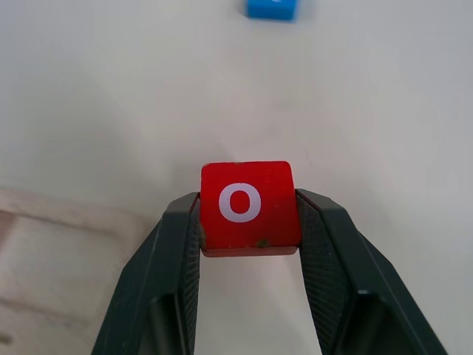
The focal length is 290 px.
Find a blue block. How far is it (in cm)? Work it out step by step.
Location: (278, 12)
Edge pixels: (247, 10), (295, 10)
Size in pixels = 295 - 247 = 48 px
Actual size: about 2.6 cm
Depth = focal length * actual size / size in pixels = 290 * 2.6 / 48 = 15.7 cm
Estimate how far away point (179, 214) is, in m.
0.077
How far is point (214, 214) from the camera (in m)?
0.095
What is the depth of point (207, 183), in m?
0.100
